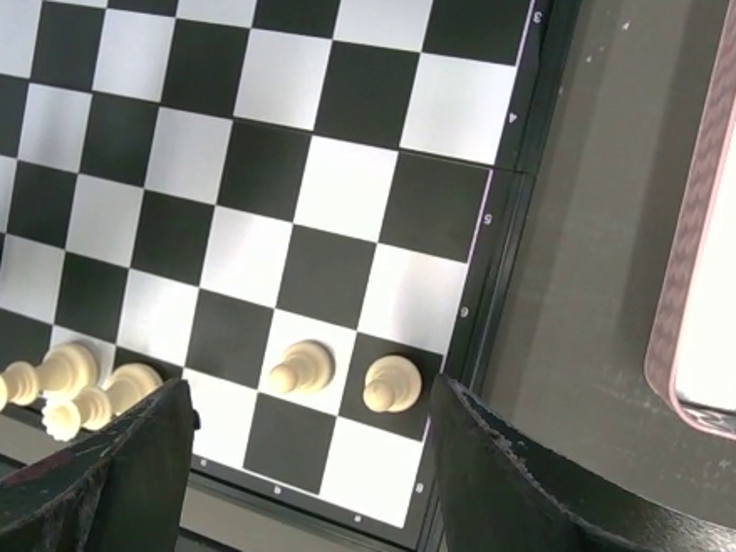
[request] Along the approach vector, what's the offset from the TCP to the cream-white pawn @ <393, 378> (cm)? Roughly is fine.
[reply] Approx. 5 cm.
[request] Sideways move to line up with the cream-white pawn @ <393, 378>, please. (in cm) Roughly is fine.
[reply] Right 3 cm.
